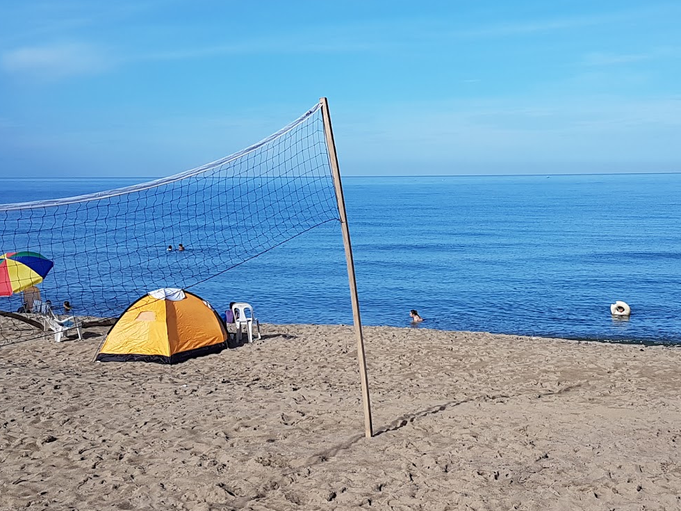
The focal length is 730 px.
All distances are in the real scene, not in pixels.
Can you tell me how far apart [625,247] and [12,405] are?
3889 centimetres

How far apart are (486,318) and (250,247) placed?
2451 cm

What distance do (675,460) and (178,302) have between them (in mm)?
9176

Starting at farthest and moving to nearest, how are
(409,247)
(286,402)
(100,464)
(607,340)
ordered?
1. (409,247)
2. (607,340)
3. (286,402)
4. (100,464)

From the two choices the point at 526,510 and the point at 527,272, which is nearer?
the point at 526,510

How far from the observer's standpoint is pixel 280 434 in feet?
27.9

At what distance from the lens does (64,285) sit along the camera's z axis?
99.7 ft

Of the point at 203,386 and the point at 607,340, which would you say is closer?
the point at 203,386

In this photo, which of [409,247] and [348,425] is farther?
[409,247]

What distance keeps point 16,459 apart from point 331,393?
14.0 ft

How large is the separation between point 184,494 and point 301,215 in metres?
55.2

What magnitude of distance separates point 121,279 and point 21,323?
48.3ft

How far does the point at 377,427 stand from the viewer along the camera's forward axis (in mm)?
8712

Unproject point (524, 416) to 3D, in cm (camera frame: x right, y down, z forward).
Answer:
(235, 205, 915)

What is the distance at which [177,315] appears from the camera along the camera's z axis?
1358 centimetres

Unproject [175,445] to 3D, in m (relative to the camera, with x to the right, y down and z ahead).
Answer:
(-1.77, 2.06, 8.15)

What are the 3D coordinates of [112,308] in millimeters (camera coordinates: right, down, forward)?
(-6993, 1642, 23572)

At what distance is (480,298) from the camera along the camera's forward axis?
87.1 feet

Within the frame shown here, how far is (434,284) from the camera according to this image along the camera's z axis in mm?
30450

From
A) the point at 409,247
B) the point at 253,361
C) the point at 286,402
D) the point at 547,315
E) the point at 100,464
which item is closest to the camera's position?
the point at 100,464

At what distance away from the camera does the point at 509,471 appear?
7187 mm

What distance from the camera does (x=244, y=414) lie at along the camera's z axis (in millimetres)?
9373

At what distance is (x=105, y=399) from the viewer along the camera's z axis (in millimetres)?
10294
